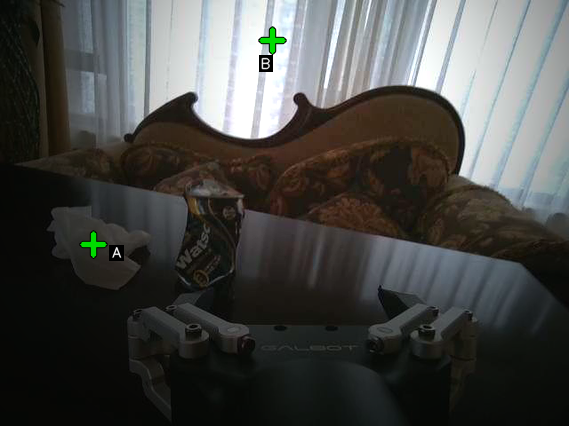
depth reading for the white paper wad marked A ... 12.7 inches.
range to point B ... 82.7 inches.
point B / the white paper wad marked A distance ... 82.4 inches.
